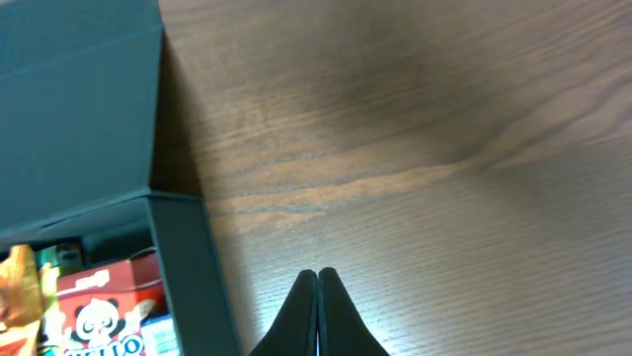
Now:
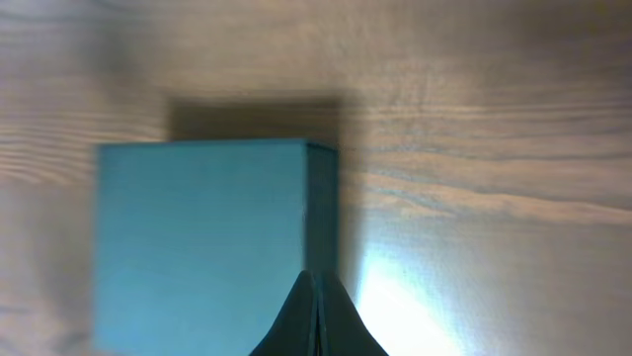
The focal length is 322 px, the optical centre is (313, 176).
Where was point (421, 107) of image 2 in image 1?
[267, 123]
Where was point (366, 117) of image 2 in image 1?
[220, 144]
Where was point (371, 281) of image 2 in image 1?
[268, 306]
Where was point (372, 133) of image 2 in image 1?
[229, 157]
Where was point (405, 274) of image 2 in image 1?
hidden
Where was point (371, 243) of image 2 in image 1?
[257, 267]
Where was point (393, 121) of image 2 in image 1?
[245, 141]
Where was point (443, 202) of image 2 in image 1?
[311, 203]
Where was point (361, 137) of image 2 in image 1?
[220, 165]
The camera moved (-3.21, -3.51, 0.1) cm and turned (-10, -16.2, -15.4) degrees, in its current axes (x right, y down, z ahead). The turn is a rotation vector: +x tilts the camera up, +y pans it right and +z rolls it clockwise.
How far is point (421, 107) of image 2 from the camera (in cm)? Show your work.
Match in image 1: (267, 123)
Lens distortion: small
Corrected for the turn = (267, 123) rotated by (10, 16.2, 15.4) degrees = (382, 64)
Shift in y = 64 - 107 = -43 px
Pixels from centre = 64 - 176 = -112 px
Depth = (focal length · move down - pixels from centre · move ahead) / shift = (322 · (-3.51) - (-112) · 0.1) / (-43) = (-1130.22 - (-11.2)) / (-43) = -1119.02 / (-43) = 26.0 cm
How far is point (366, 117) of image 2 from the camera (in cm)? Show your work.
Match in image 1: (220, 144)
Lens distortion: small
Corrected for the turn = (220, 144) rotated by (10, 16.2, 15.4) degrees = (330, 76)
Shift in y = 76 - 117 = -41 px
Pixels from centre = 76 - 176 = -100 px
Depth = (focal length · move down - pixels from centre · move ahead) / shift = (322 · (-3.51) - (-100) · 0.1) / (-41) = (-1130.22 - (-10)) / (-41) = -1120.22 / (-41) = 27.3 cm
